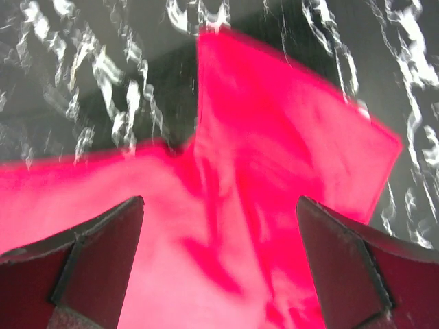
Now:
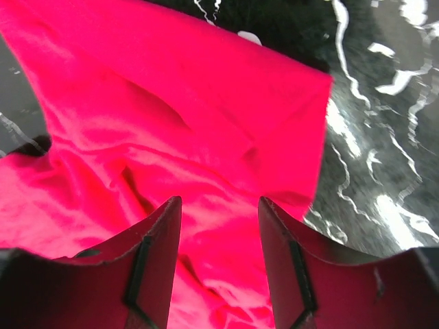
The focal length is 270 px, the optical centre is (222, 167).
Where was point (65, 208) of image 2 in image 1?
[181, 195]
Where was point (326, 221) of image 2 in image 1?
hidden
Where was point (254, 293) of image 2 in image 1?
[309, 293]
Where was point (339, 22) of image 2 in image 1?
[415, 119]
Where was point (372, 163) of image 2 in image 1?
[411, 206]
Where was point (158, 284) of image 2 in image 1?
on the gripper
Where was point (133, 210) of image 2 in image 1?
[238, 208]
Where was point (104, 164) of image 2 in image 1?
[234, 167]
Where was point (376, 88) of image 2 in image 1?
[425, 159]
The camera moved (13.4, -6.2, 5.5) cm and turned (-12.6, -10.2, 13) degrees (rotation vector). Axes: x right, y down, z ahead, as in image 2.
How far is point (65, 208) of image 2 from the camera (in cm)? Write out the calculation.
Same point in image 1: (181, 195)
Lens distortion: small
Corrected for the turn = (181, 195) rotated by (12.6, 10.2, -13) degrees = (230, 139)
Parallax in x = 230 − 65 = 165 px
Pixels from centre = 230 − 222 = 8 px
Depth = (focal length × move right − pixels from centre × move ahead) ÷ parallax = (270 × 13.4 − 8 × 5.5) ÷ 165 = (3618 − 44) ÷ 165 = 3574 ÷ 165 = 21.7 cm
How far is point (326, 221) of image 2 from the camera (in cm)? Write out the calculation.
Same point in image 1: hidden, so can't triangulate
Estimated depth ≈ 20.6 cm
